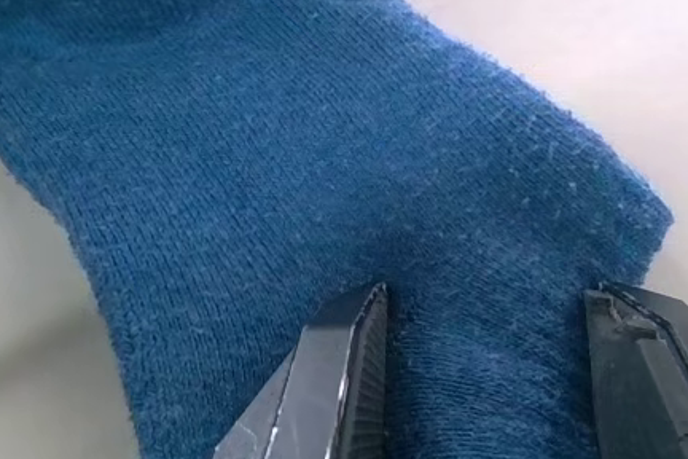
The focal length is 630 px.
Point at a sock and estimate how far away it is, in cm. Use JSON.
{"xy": [172, 39], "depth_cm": 11.4}
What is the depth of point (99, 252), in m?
0.093
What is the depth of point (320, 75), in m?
0.112
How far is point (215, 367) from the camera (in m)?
0.088
